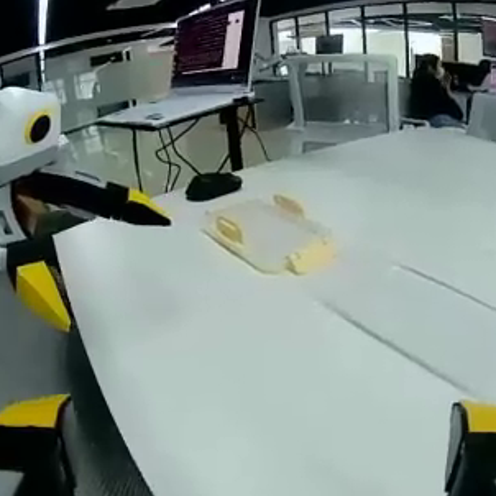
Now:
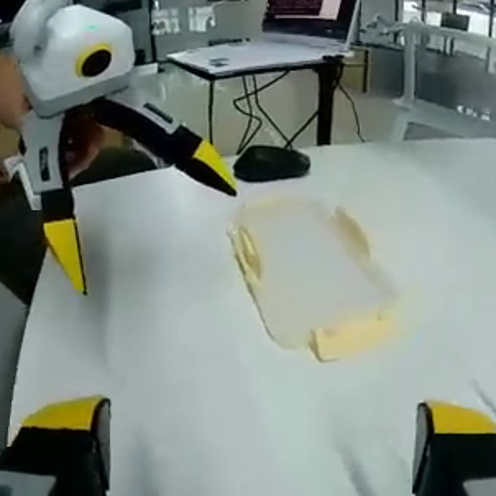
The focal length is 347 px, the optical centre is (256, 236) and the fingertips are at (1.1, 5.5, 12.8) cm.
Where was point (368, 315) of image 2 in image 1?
[317, 242]
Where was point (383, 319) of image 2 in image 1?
[327, 243]
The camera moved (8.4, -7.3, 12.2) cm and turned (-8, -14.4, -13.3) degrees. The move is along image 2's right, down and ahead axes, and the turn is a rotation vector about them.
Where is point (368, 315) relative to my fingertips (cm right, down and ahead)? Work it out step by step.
In image 1: (317, 242)
Lens distortion: small
Corrected for the turn = (317, 242) rotated by (8, 14.4, 13.3) degrees = (416, 218)
Shift in y = 218 - 315 = -97 px
Pixels from centre = 218 - 236 = -18 px
Depth = (focal length * move down - pixels from centre * move ahead) / shift = (347 * (-7.3) - (-18) * 12.2) / (-97) = (-2533.1 - (-219.6)) / (-97) = -2313.5 / (-97) = 23.9 cm
Right of the camera ≈ 8.1 cm
Down from the camera ≈ 5.7 cm
From the fingertips = (right, down, depth) - fingertips = (8.1, 5.7, 23.9) - (1.1, 5.5, 12.8) = (7.0, 0.2, 11.1) cm
Is that point where the fingertips would close? no
